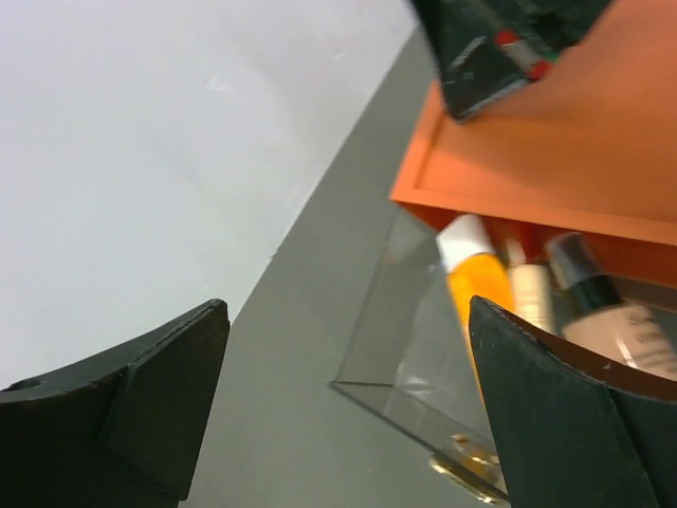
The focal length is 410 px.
In this image, the bottle at 621,330 sits on the gripper's right.
In the pointing direction, the distance still to close between the jaws and the bottle at 621,330 is 1 cm.
